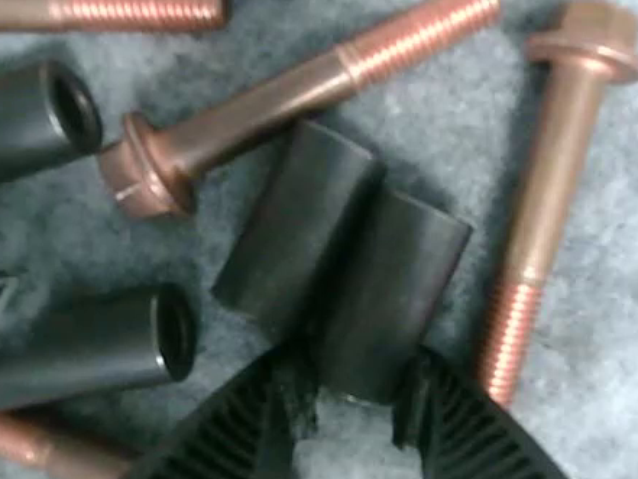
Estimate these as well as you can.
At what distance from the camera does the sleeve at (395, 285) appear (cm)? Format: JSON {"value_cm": 11.4}
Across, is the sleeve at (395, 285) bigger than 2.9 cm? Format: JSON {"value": false}
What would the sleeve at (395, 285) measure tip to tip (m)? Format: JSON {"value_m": 0.038}
